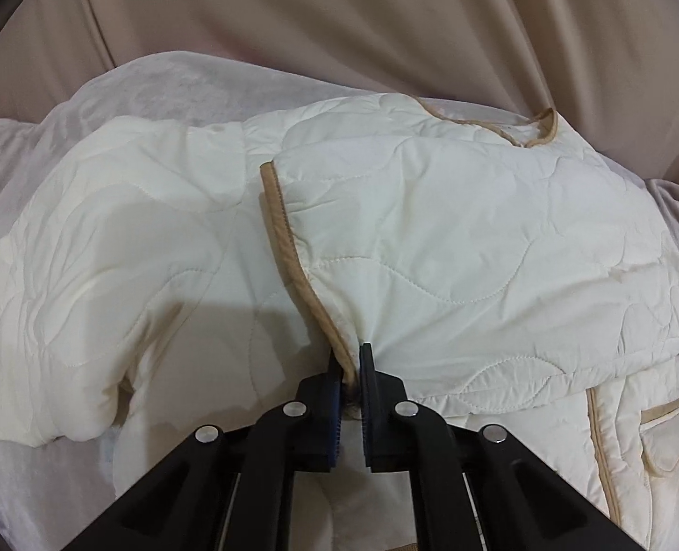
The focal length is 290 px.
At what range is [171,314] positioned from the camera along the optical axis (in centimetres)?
11.9

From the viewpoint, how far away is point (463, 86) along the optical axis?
264 mm

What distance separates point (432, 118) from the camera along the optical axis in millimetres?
204

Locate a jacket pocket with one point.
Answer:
(668,434)

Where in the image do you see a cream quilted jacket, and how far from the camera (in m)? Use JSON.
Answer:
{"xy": [445, 236], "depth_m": 0.152}

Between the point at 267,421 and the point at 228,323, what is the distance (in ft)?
0.206

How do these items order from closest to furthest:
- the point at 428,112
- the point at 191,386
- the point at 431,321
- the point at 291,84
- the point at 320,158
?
the point at 191,386, the point at 431,321, the point at 320,158, the point at 428,112, the point at 291,84

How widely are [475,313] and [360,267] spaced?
6.5 centimetres

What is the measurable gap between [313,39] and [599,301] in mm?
346

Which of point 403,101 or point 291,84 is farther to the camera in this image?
point 291,84

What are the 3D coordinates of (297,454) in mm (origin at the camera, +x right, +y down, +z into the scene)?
(-12, 48, 67)

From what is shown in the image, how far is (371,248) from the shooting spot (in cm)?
14.6

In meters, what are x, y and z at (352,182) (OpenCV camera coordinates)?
(0.007, -0.054, 0.162)

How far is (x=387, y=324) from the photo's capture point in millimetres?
133

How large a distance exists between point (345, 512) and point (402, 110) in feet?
0.884

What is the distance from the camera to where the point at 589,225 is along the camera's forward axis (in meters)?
0.163

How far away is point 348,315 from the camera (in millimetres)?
131

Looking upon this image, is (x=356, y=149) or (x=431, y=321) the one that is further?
(x=356, y=149)

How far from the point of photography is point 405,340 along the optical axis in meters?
0.130
